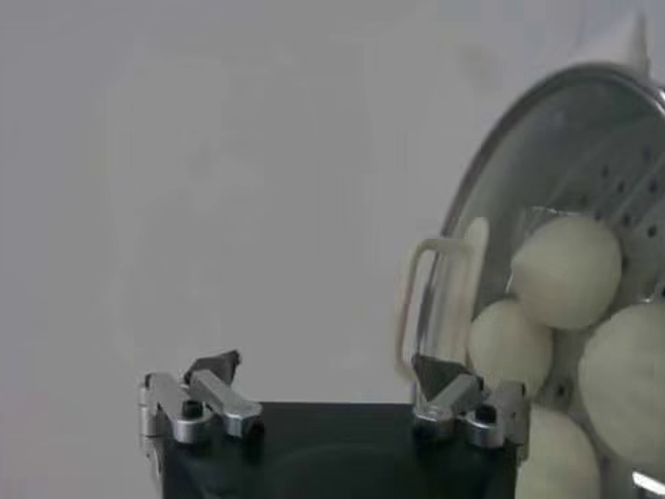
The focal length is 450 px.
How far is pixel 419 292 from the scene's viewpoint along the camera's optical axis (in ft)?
2.01

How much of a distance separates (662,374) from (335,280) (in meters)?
0.44

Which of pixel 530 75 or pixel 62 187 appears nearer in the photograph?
pixel 62 187

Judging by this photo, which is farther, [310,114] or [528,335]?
[310,114]

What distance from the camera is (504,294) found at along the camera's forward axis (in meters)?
0.38

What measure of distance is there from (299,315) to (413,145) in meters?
0.28

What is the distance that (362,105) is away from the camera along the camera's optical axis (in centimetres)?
60.7

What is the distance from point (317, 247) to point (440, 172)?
0.20 meters

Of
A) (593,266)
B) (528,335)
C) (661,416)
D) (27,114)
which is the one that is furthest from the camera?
(27,114)

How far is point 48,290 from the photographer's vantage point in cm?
57.1

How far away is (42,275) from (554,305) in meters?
0.60

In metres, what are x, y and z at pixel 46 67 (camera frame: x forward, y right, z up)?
(0.574, -0.383, 0.244)

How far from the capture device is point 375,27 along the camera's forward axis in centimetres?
61.4

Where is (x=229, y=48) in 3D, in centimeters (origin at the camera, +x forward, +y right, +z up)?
(59.8, -14.0, 27.3)

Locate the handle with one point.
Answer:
(404, 300)

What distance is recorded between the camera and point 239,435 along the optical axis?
14.9 centimetres

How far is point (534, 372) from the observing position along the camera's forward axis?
33.0cm

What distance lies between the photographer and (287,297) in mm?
604
